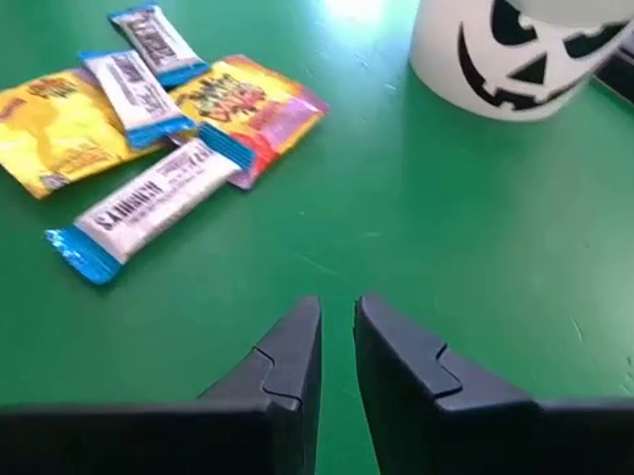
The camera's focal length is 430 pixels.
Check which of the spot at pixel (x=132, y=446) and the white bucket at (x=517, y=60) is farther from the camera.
The farther one is the white bucket at (x=517, y=60).
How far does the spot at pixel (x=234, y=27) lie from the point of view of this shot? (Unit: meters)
0.30 m from the camera.
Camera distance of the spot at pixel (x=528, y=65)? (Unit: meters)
The camera is 0.24 m from the spot at pixel (x=528, y=65).
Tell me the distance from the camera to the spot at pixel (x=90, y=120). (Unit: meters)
It's about 0.21 m away.
